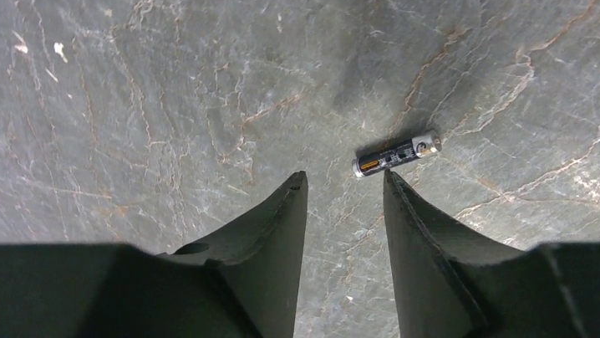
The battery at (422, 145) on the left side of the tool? No
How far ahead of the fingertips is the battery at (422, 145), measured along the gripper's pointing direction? About 1.1 centimetres
